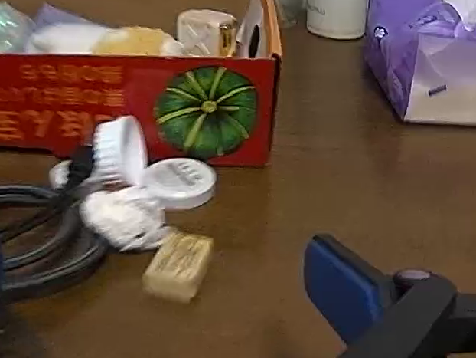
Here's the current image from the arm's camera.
Side to side, the width of the crumpled white wad is about 0.038 metres.
To grasp the white round lid, the gripper must open about 0.039 metres.
Seen from the camera, of the purple tissue pack and the pale yellow wrapped block the further one is the purple tissue pack.
As the crow flies, the red cardboard box @ column 39, row 107 to the crumpled white wad @ column 123, row 218 is 0.104 metres.
From the camera's viewpoint, the farther of the white bottle cap and the crumpled white wad is the white bottle cap.
